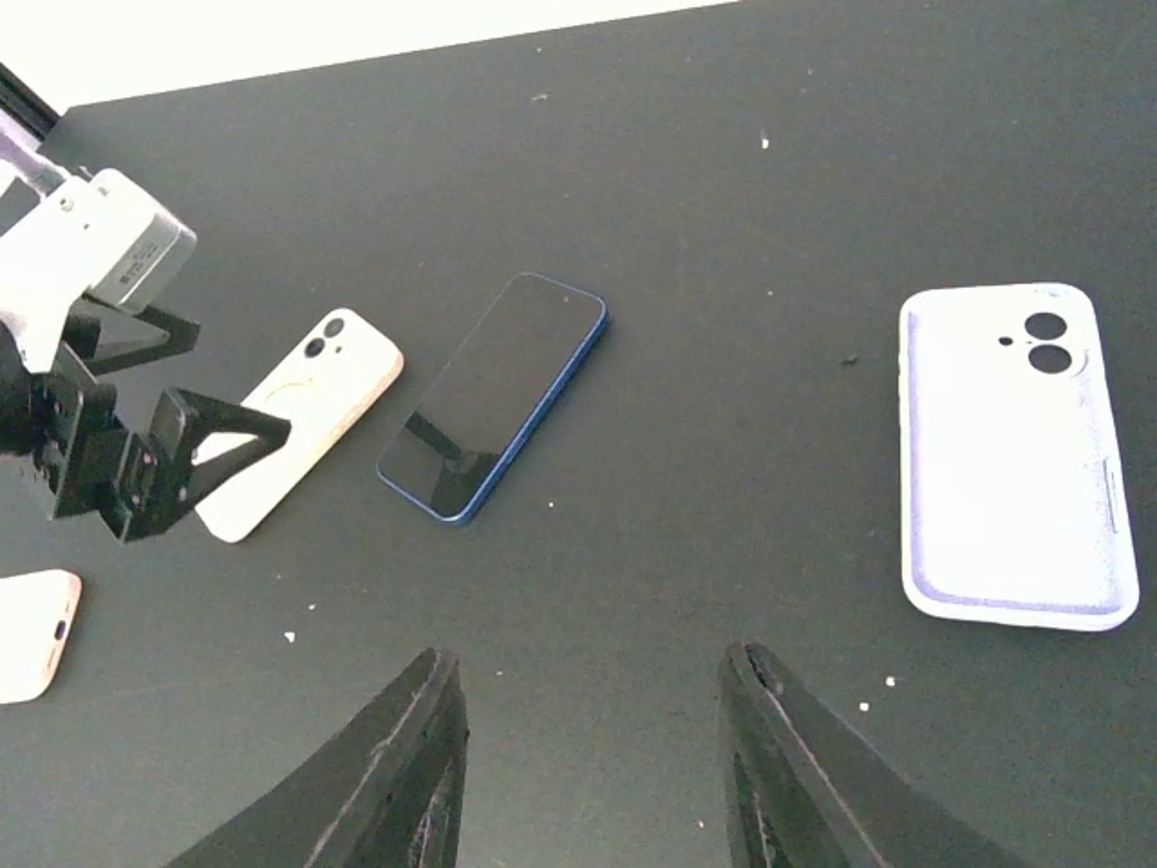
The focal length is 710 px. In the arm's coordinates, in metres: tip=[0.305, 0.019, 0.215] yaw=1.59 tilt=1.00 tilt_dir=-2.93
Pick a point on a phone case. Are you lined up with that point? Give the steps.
Phone case: pixel (1018, 537)
Where the gripper would land if lowered straight down: (745, 782)
Offset right in the image ≈ 0.115 m
Offset up in the image ≈ 0.083 m
Image right, in the arm's axes = (cos(yaw), sin(yaw)) = (cos(1.59), sin(1.59)) = (-0.019, 1.000)
Image up, in the arm's axes = (-sin(yaw), cos(yaw)) = (-1.000, -0.019)
Move = offset right * image right + offset up * image up = 0.115 * (-0.019, 1.000) + 0.083 * (-1.000, -0.019) = (-0.085, 0.113) m
Goal = tip + move = (0.305, 0.019) + (-0.085, 0.113) = (0.220, 0.132) m
Distance to move = sqrt((-0.085)^2 + 0.113^2) = 0.141 m
Lined up (within 0.02 m)? 0.141 >= 0.02, so no
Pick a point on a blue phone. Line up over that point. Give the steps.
Blue phone: pixel (525, 351)
Where the gripper would land if lowered straight down: (745, 782)
Offset right in the image ≈ -0.096 m
Offset up in the image ≈ 0.217 m
Image right, in the arm's axes = (cos(yaw), sin(yaw)) = (cos(1.59), sin(1.59)) = (-0.019, 1.000)
Image up, in the arm's axes = (-sin(yaw), cos(yaw)) = (-1.000, -0.019)
Move = offset right * image right + offset up * image up = -0.096 * (-0.019, 1.000) + 0.217 * (-1.000, -0.019) = (-0.215, -0.100) m
Goal = tip + move = (0.305, 0.019) + (-0.215, -0.100) = (0.090, -0.081) m
Distance to move = sqrt((-0.215)^2 + (-0.100)^2) = 0.237 m
Lined up before moving (within 0.02 m)? 0.237 >= 0.02, so no
